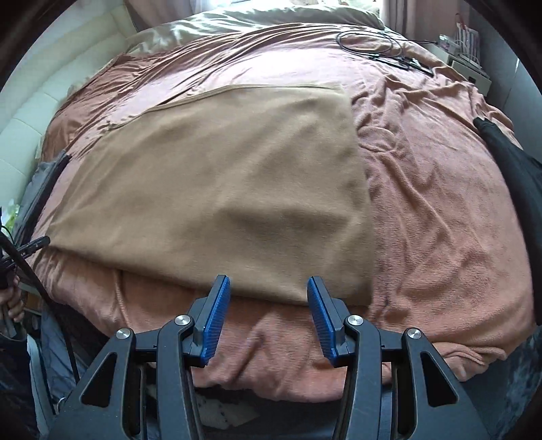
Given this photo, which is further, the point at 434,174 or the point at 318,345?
the point at 434,174

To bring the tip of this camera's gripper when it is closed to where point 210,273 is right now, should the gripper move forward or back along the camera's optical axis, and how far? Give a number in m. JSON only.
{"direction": "forward", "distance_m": 0.062}

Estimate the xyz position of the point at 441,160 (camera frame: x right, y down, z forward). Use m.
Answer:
(0.253, -0.099, 0.224)

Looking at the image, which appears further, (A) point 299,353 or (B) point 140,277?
(B) point 140,277

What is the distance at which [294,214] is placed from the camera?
207mm

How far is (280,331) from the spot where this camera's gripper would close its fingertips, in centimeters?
5.3

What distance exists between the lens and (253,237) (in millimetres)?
203

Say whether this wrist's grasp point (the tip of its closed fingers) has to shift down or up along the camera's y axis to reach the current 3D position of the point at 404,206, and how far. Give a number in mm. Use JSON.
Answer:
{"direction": "up", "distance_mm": 60}

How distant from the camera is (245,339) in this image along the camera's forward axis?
156 mm

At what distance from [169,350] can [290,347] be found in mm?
112

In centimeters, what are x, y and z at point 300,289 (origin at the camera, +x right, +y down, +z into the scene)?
(2.6, 5.0, 16.8)

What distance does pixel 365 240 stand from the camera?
0.180 m

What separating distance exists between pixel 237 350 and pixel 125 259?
6.85 inches

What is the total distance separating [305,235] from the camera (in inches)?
7.62

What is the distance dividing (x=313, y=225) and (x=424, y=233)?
127mm

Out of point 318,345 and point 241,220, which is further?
point 241,220

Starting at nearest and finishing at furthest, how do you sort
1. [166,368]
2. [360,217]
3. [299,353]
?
[166,368], [299,353], [360,217]

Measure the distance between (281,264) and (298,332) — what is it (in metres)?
0.061

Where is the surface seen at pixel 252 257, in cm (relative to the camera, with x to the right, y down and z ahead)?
(-1.5, 2.6, 19.4)

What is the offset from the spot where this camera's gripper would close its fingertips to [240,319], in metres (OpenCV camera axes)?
(-0.025, 0.040, 0.038)

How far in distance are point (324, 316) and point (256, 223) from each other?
0.135 m

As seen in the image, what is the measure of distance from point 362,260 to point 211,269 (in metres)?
0.137

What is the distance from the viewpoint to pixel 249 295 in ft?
0.575

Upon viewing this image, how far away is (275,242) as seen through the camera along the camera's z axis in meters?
0.197

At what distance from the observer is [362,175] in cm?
21.3

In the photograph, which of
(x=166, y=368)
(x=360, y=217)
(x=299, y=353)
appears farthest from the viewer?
(x=360, y=217)

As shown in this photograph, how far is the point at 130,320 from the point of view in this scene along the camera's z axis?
0.178 m
